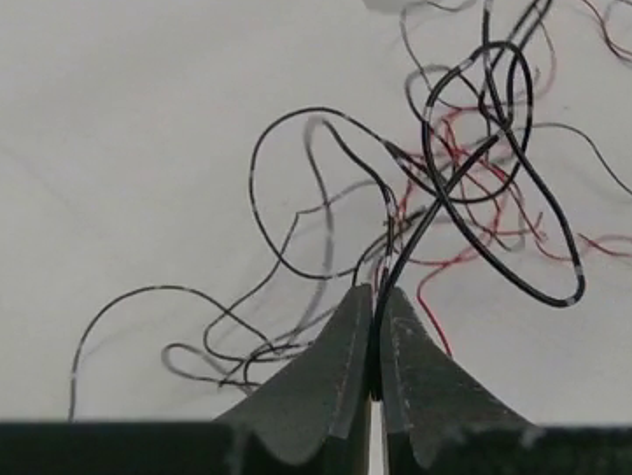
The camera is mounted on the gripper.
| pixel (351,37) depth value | 46.3 cm |
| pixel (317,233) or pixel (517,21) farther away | pixel (517,21) |
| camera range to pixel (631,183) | 41.8 cm |
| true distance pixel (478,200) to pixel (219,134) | 15.6 cm |
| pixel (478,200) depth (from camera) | 39.5 cm |
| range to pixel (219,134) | 40.4 cm |
